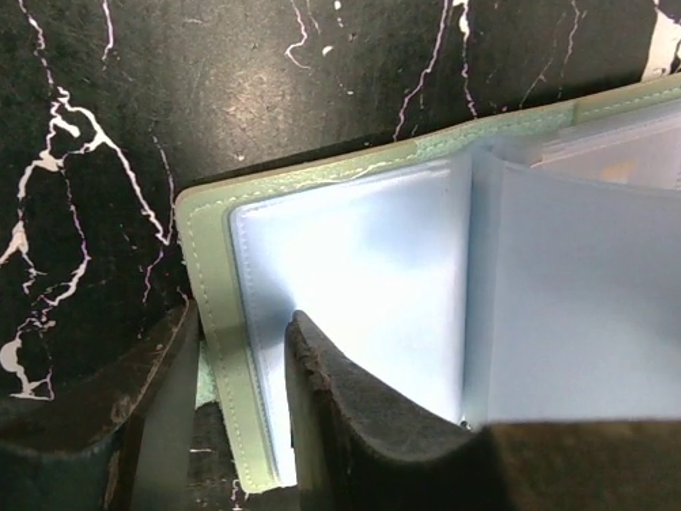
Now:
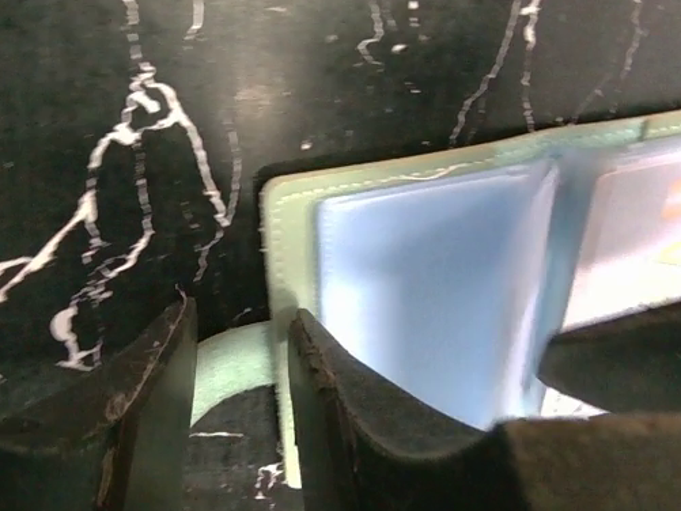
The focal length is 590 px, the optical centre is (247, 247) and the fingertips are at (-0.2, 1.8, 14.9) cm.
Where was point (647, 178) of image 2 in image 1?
[577, 166]
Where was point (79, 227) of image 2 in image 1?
[13, 259]
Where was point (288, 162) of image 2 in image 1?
[218, 174]
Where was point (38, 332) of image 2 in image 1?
out of view
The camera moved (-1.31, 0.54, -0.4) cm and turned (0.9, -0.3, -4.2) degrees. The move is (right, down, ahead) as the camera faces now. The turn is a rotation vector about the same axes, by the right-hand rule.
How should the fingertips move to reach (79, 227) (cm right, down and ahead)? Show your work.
Same point in image 1: (13, 259)
Lens distortion: small
Corrected for the turn = (13, 259) rotated by (-0.9, 0.3, 4.2) degrees = (16, 251)
Disparity in x = 16 - 79 = -63 px
Pixels from centre = 16 - 247 = -231 px
Depth = (focal length · move right - pixels from centre · move ahead) / disparity = (590 · (-1.31) - (-231) · (-0.4)) / (-63) = (-772.9 - 92.4) / (-63) = -865.3 / (-63) = 13.7 cm
Right of the camera = (x - centre x) · depth / focal length = (79 - 247) · 13.7 / 590 = -3.9 cm
Down from the camera = (y - centre y) · depth / focal length = (227 - 247) · 13.7 / 590 = -0.5 cm
Offset = (right, down, depth) - fingertips = (-3.9, -0.5, 13.7) - (-0.2, 1.8, 14.9) = (-3.7, -2.3, -1.2) cm
Would closing now pinch that exact spot? no
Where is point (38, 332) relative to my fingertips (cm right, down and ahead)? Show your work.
Same point in image 1: out of view, so can't triangulate
Estimated depth ≈ 14.5 cm
Right of the camera = (x - centre x) · depth / focal length = (38 - 247) · 14.5 / 590 = -5.1 cm
Down from the camera = (y - centre y) · depth / focal length = (332 - 247) · 14.5 / 590 = 2.1 cm
Offset = (right, down, depth) - fingertips = (-5.1, 2.1, 14.5) - (-0.2, 1.8, 14.9) = (-4.9, 0.3, -0.4) cm
Would closing now pinch that exact spot? maybe
